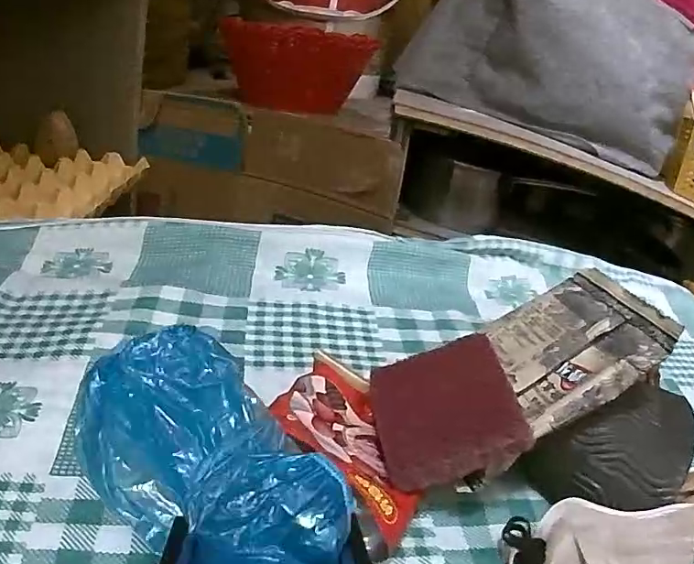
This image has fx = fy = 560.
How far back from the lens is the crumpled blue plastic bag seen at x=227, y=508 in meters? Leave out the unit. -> 0.111
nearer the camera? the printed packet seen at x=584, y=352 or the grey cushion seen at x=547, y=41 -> printed packet
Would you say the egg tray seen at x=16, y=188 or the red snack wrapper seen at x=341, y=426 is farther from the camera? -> egg tray
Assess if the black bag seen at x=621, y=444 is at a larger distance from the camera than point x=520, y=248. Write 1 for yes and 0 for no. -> 0
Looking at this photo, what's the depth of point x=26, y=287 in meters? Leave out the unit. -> 0.312
